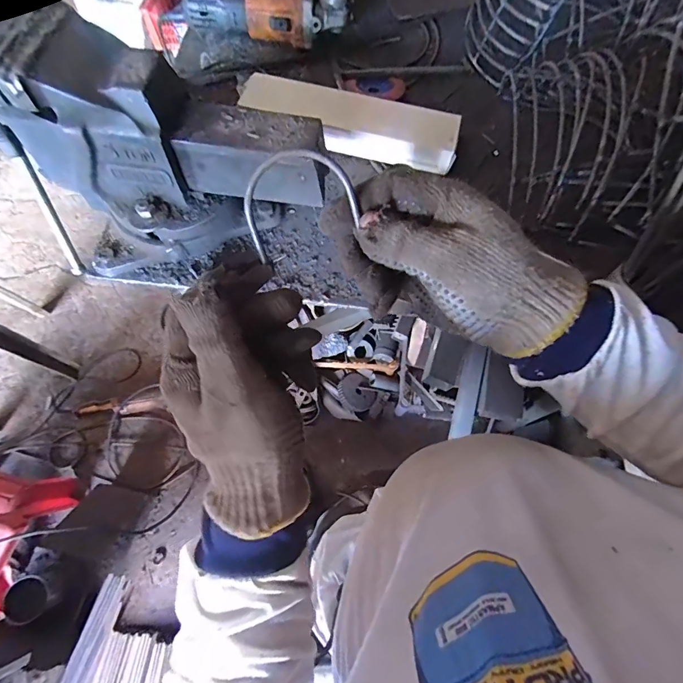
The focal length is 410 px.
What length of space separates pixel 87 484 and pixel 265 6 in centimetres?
130.7

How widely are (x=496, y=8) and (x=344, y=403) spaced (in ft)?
3.262

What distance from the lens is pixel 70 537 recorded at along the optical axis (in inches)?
39.69

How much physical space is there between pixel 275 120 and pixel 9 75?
23.0 centimetres

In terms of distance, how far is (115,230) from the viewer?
50.6 cm

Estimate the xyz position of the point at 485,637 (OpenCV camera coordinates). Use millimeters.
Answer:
(67, 137, 188)

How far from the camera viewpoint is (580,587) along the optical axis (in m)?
0.199

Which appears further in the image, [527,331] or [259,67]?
[259,67]

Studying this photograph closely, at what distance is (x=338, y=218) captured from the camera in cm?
23.1

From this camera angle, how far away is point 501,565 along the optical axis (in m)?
0.226

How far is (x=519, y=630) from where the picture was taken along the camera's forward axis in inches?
7.33

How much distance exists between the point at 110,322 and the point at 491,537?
1.537 meters

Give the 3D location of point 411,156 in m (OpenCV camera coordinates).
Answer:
(0.096, -0.253, 0.562)

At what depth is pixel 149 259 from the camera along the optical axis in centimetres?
50.9

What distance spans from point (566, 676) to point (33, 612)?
110.3 cm

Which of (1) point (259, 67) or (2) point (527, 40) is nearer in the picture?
(2) point (527, 40)

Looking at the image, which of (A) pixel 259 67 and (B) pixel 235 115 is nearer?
(B) pixel 235 115

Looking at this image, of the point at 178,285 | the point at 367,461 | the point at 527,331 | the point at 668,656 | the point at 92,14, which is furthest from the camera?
the point at 92,14

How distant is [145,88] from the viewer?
386 mm

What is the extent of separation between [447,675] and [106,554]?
3.821ft

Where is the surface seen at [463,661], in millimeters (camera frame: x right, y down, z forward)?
(55, 144, 182)

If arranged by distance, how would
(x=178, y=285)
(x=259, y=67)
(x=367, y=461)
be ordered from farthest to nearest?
(x=367, y=461) > (x=259, y=67) > (x=178, y=285)

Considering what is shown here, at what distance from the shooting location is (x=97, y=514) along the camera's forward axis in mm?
1255
